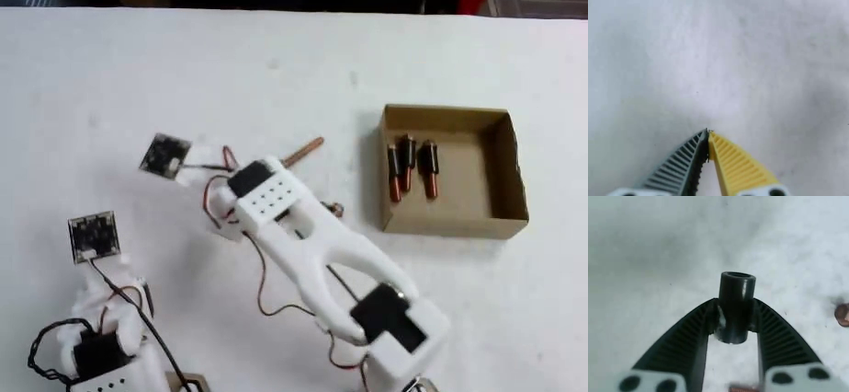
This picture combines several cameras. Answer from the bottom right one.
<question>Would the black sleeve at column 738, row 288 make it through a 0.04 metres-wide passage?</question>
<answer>yes</answer>
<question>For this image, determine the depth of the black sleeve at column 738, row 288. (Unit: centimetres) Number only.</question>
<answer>11.8</answer>
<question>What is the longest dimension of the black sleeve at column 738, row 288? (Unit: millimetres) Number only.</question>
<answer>40</answer>
